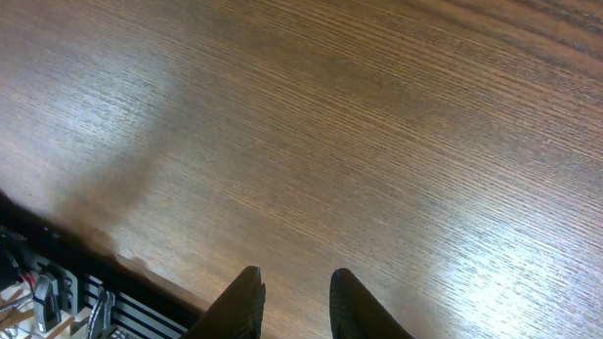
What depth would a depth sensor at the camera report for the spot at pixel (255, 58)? 21.6 centimeters
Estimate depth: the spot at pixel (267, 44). 21.0 centimeters
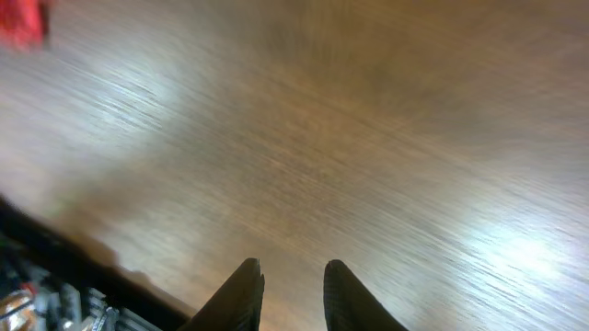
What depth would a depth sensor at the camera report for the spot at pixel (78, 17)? 19.1 centimeters
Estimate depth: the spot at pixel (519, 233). 15.1 centimeters
